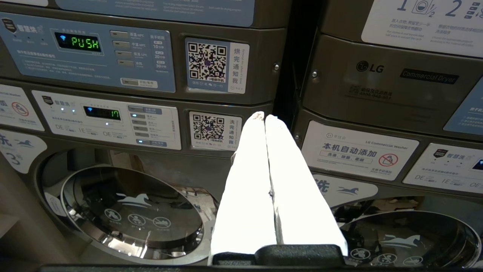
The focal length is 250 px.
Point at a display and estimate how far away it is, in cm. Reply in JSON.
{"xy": [69, 40], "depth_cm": 38.1}
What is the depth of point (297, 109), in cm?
45.6
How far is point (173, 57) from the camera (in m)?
0.38
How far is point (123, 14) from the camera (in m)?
0.34
